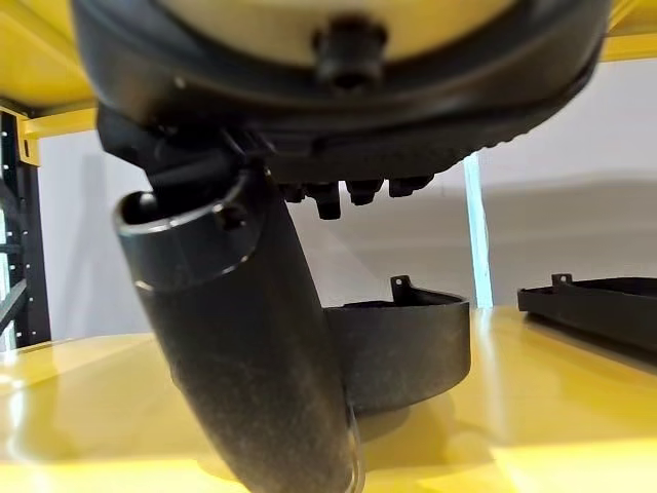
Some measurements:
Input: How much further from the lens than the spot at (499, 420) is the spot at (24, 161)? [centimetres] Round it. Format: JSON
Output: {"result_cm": 39}
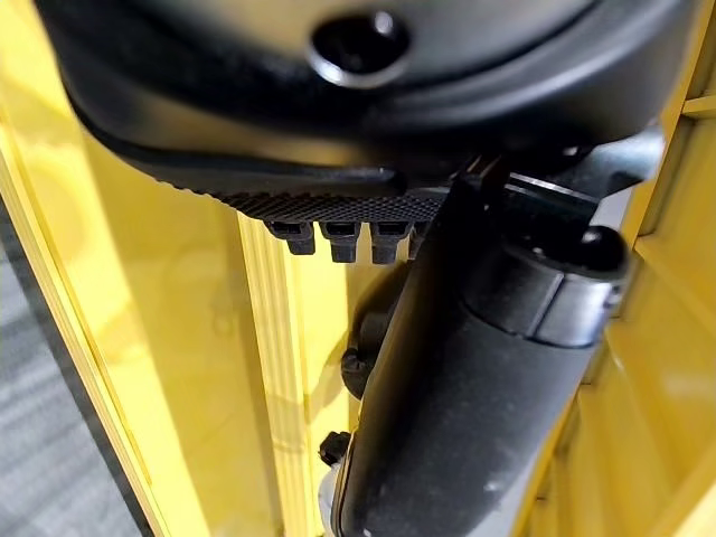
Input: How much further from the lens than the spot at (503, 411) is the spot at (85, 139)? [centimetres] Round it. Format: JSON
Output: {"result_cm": 37}
